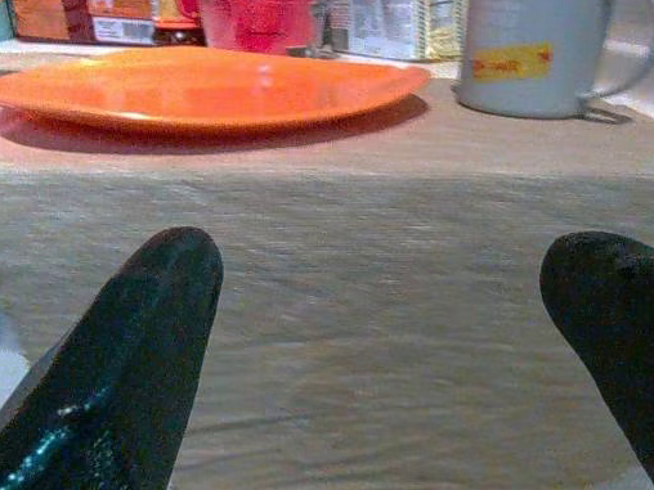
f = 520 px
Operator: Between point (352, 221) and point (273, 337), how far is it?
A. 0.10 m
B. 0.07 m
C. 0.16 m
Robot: B.
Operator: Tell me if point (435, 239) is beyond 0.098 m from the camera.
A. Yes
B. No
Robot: A.
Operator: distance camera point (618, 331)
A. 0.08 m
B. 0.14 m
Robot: A.
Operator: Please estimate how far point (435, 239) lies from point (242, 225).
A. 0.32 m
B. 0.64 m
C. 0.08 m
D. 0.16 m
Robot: C.
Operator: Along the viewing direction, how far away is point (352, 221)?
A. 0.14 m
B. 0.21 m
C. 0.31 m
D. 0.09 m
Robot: B.
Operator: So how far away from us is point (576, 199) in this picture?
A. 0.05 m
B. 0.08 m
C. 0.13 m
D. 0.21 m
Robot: D.
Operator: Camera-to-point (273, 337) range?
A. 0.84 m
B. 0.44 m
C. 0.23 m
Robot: C.
